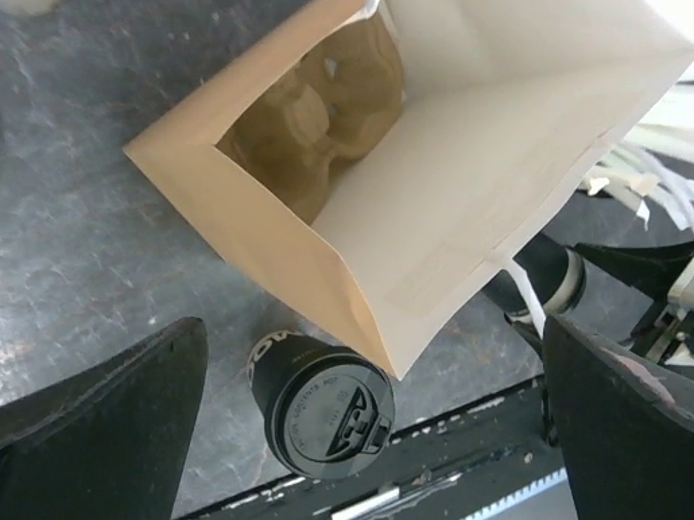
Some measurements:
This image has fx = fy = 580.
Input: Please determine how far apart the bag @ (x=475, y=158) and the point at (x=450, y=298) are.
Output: 11.2 cm
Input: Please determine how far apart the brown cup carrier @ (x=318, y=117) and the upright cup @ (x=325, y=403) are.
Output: 20.5 cm
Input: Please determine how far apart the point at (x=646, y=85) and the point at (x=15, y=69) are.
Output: 37.2 cm
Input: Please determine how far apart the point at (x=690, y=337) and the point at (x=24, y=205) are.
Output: 43.6 cm
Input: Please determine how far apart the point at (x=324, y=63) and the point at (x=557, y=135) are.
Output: 23.5 cm
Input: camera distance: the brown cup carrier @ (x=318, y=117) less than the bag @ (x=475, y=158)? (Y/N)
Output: N
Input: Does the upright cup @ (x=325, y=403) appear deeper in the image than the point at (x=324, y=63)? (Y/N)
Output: N
